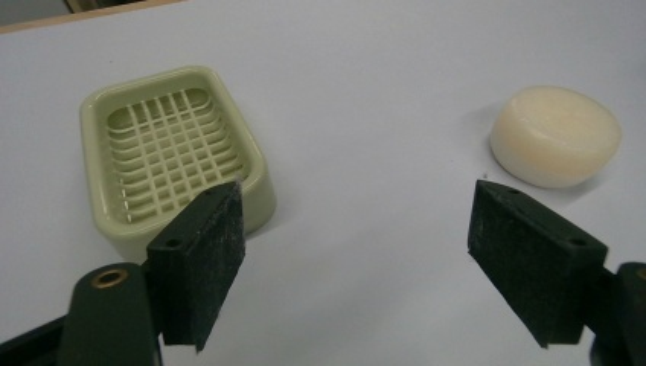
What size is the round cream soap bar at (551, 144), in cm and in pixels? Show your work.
Physical size ≈ 6.5 cm
Edge pixels: (532, 184), (577, 94)
Apparent size = √((577 − 532)² + (184 − 94)²) = 101 px
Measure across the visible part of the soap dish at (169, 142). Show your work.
Physical size ≈ 8.5 cm
Edge pixels: (87, 177), (254, 141)
Apparent size = √((254 − 87)² + (177 − 141)²) = 171 px
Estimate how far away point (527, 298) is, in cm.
7.6
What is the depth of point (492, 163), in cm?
21.7
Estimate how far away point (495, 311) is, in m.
0.159
